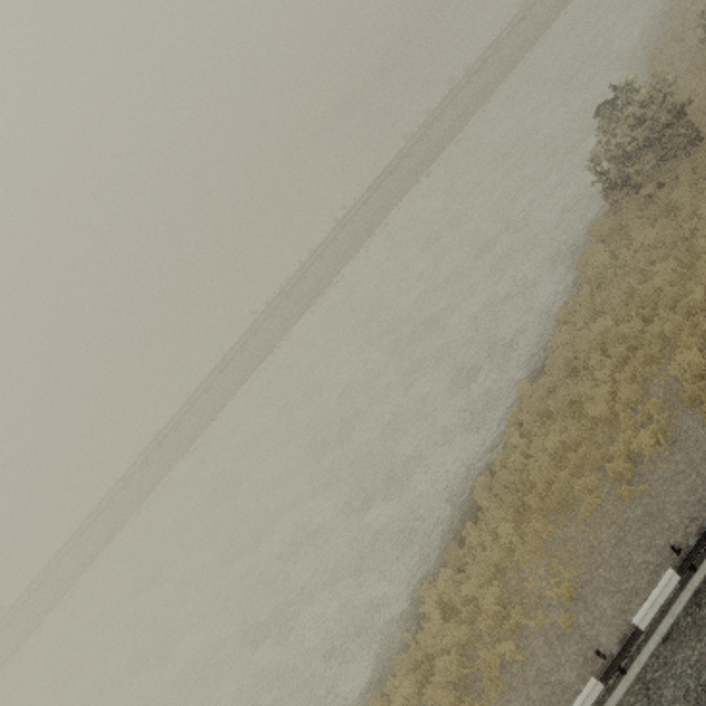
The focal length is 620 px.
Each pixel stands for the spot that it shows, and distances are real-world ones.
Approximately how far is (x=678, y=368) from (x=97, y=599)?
31.1 metres

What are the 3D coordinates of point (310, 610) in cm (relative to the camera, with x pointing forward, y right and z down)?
(1749, -116, 746)

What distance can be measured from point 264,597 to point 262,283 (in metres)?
33.6

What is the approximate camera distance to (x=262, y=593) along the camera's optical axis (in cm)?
2025

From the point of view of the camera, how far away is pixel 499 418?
16219mm

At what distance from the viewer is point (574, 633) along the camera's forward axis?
32.9ft

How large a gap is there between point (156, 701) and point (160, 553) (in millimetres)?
9661

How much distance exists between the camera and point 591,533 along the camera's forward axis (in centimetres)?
1112

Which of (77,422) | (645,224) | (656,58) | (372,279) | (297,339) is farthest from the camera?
(77,422)

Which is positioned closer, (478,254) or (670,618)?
(670,618)

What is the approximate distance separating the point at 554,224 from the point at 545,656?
1524 centimetres

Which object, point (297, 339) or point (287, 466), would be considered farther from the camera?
point (297, 339)

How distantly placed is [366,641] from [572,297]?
10.6 meters

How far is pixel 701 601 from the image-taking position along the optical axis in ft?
27.9

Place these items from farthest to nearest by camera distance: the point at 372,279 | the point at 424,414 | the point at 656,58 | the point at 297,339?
the point at 297,339 > the point at 372,279 > the point at 656,58 > the point at 424,414

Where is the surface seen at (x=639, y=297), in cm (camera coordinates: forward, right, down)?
(1449, 711, -137)

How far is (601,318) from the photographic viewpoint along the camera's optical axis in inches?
568

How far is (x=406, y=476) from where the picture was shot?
18.1 m

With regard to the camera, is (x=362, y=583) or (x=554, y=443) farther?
(x=362, y=583)

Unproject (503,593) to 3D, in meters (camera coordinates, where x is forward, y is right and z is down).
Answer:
(11.90, 3.08, 4.95)

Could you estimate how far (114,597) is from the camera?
1217 inches
